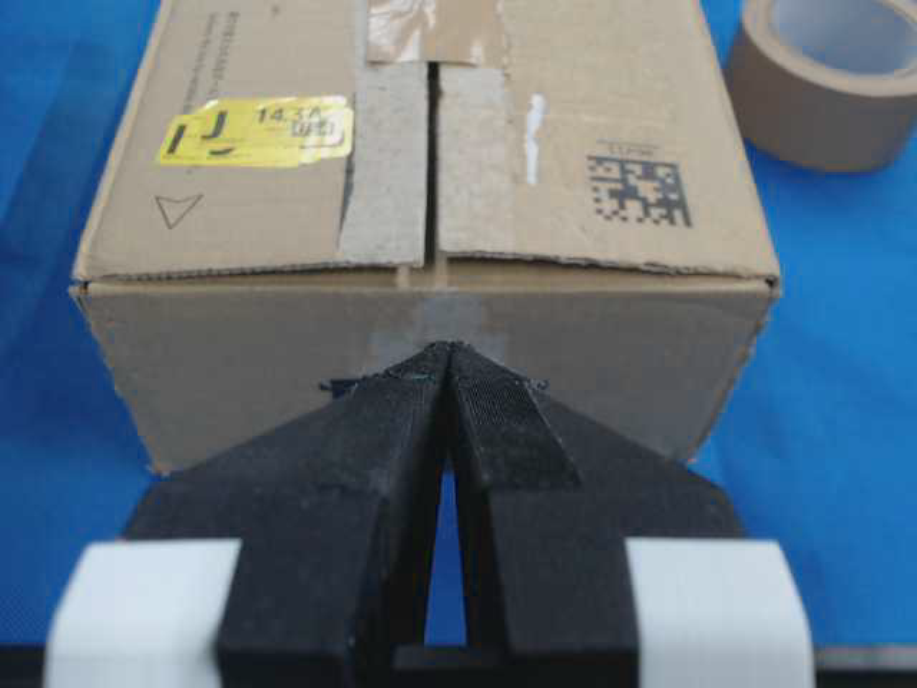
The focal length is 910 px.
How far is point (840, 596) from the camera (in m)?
0.31
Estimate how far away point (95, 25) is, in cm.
51.4
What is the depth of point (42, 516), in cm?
31.9
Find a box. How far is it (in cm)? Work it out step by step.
Pixel: (250, 265)
Endpoints: (85, 235), (767, 235)
Size in pixels = 767 − 85 = 682 px
Real size ≈ 19.5 cm
Distance = focal length × real size / size in pixels = 910 × 19.5 / 682 = 26.0 cm
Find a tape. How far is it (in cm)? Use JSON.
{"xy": [820, 70], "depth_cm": 43.0}
